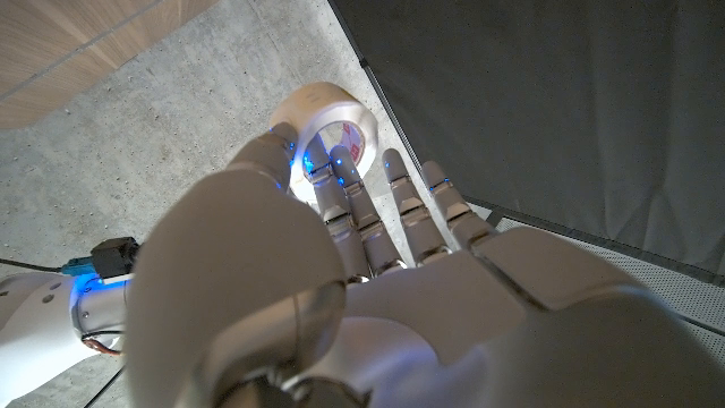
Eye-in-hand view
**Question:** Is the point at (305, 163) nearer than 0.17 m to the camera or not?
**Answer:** Yes

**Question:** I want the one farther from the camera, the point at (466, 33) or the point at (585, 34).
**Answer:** The point at (466, 33)

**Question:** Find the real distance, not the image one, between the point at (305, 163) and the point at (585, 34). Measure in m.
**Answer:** 0.507 m

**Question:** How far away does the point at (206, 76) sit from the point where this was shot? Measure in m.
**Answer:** 0.722 m

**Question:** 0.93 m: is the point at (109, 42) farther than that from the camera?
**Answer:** No

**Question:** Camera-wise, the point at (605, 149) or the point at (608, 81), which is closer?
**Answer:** The point at (608, 81)

